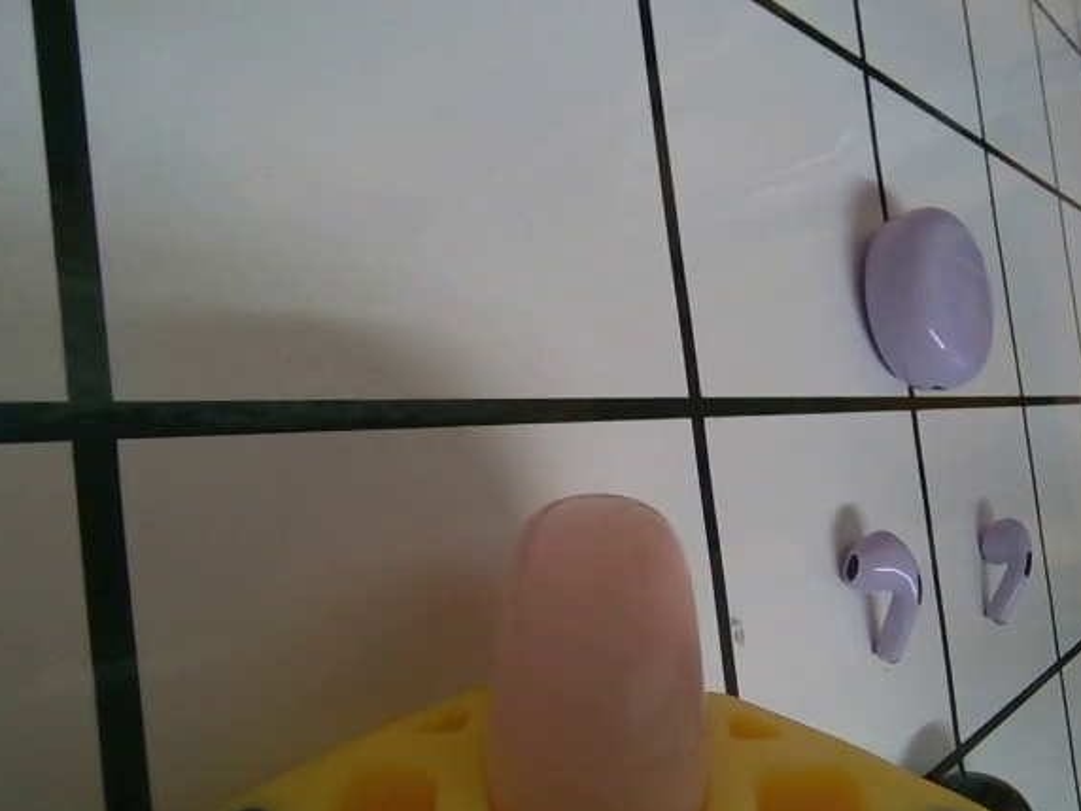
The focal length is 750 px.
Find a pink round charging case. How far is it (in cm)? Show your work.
Location: (928, 299)
Opposite edges: (920, 208), (935, 387)
Span in pixels = √((935 − 920)² + (387 − 208)²) = 180 px
True span ≈ 4.7 cm
Depth = focal length × true span / span in pixels = 750 × 4.7 / 180 = 19.6 cm
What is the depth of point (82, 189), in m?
0.078
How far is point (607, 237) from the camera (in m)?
0.133
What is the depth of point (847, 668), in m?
0.173
